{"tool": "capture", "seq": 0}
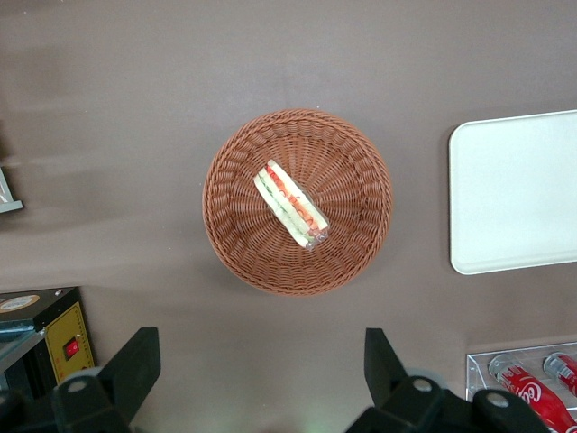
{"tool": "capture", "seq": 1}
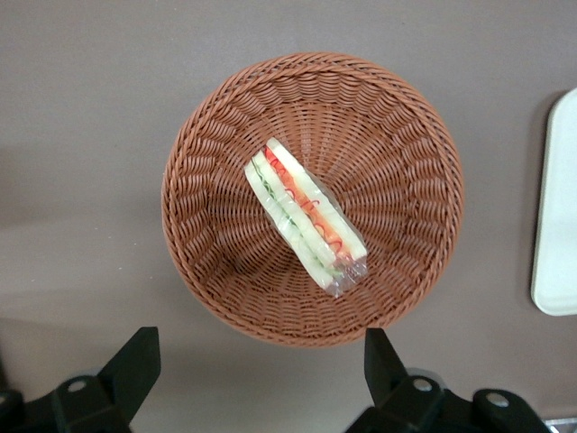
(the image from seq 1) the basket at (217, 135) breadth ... 28.7 cm
